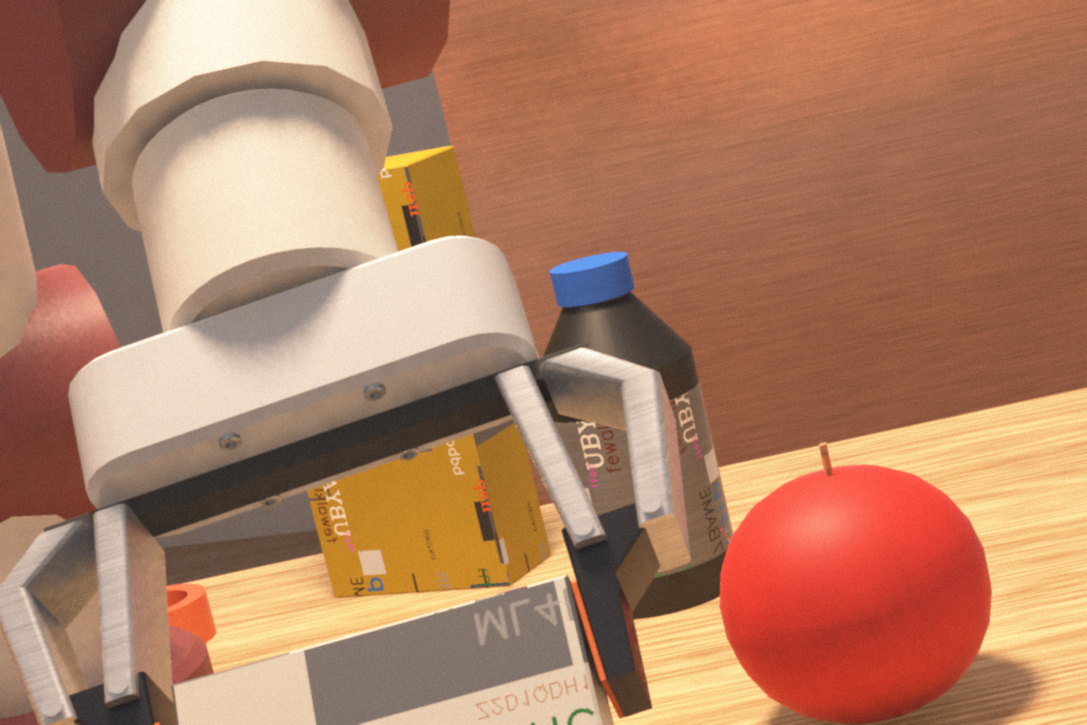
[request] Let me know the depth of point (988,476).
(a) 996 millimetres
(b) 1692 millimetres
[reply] a
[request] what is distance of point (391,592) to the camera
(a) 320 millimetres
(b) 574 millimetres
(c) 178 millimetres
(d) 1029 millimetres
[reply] d
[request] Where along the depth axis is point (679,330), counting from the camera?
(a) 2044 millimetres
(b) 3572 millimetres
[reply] a
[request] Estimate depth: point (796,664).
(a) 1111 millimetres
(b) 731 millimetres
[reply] b
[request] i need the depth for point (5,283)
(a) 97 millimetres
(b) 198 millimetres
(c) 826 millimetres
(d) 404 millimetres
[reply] c
